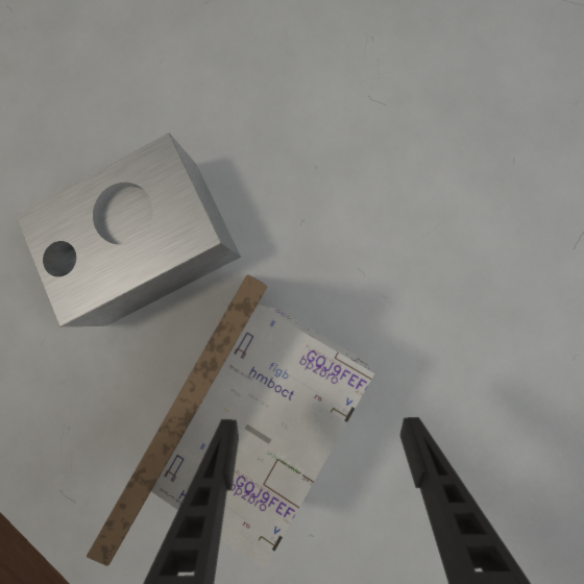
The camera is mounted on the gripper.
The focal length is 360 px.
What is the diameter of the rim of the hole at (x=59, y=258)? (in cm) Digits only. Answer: 2
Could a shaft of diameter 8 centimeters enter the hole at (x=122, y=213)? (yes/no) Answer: No.
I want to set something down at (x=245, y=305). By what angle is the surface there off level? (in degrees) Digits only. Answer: 14
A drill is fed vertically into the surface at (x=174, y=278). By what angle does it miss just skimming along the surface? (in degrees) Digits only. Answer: 0
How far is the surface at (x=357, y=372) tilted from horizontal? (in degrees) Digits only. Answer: 1
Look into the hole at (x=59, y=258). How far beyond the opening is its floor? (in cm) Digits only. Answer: 2
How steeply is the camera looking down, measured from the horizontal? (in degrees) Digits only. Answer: 82
